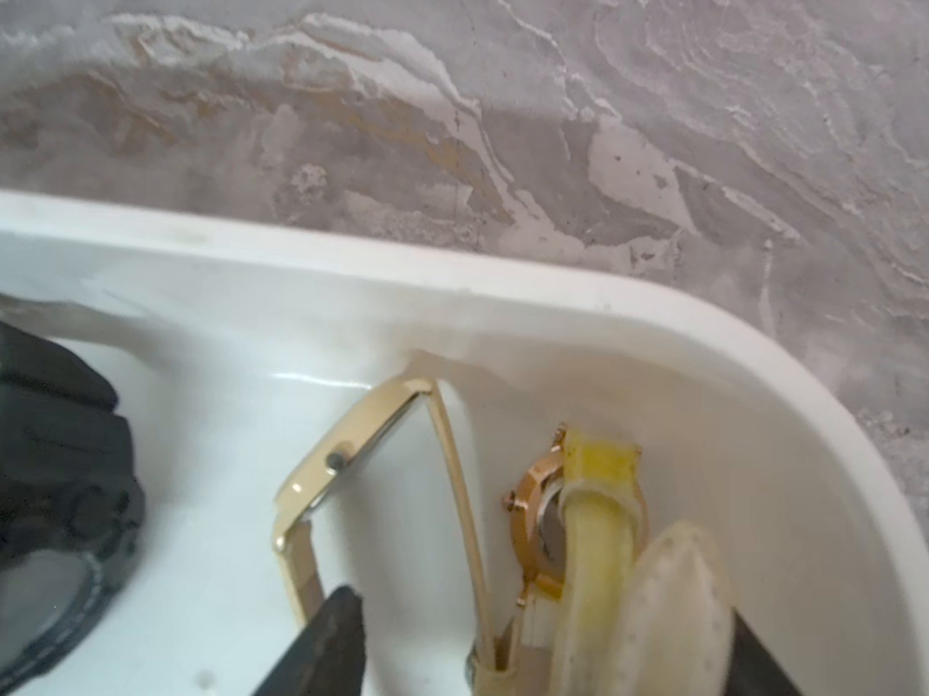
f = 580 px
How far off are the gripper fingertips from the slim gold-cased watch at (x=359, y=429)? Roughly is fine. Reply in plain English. Distance is 5 cm.
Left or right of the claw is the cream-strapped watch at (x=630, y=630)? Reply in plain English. Easy: right.
